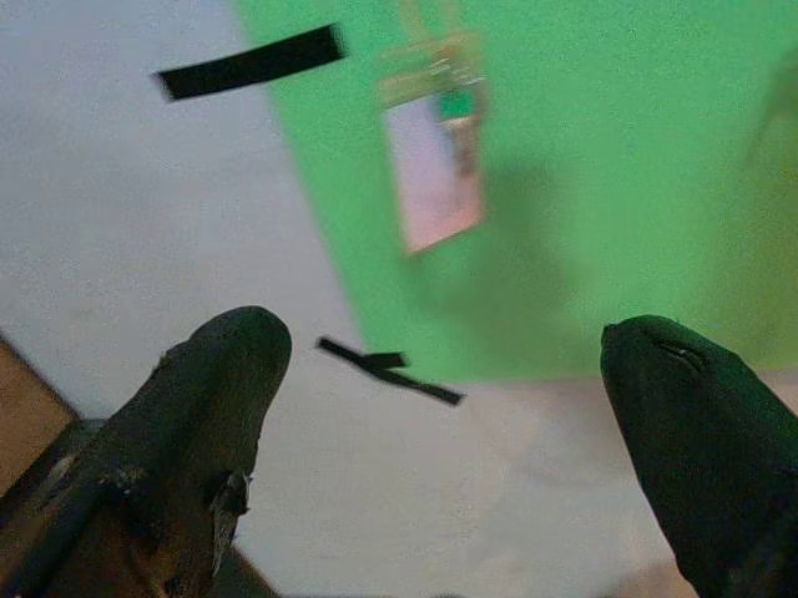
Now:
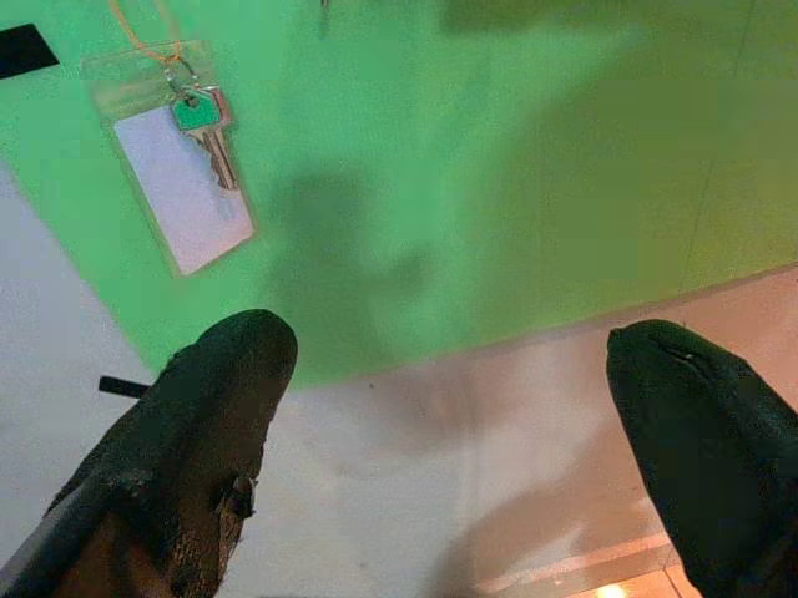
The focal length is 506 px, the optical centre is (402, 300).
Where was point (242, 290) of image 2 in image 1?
[458, 276]
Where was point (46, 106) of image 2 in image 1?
[332, 95]
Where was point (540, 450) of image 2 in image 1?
hidden
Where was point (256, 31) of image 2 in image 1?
[521, 28]
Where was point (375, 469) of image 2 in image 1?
[549, 481]
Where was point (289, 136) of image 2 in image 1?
[533, 131]
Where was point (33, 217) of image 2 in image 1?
[302, 188]
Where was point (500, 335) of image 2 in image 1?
hidden
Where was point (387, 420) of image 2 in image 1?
[572, 434]
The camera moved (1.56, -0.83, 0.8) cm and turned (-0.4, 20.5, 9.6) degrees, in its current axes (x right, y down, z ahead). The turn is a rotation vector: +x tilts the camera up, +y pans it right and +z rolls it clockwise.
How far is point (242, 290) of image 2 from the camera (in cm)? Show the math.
In image 1: (458, 276)
Lens distortion: small
With the camera's turn undone = (458, 276) rotated by (0.4, -20.5, -9.6) degrees = (270, 278)
Parallax in x = 270 − 242 = 28 px
Pixels from centre = 270 − 402 = -132 px
Depth = (focal length × move right − pixels from centre × move ahead) / parallax = (506 × 1.56 − (-132) × 0.8) / 28 = (789.36 − (-105.6)) / 28 = 894.96 / 28 = 32.0 cm
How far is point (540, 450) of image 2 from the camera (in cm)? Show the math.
In image 1: hidden, so can't triangulate
Depth by eye ≈ 52.6 cm
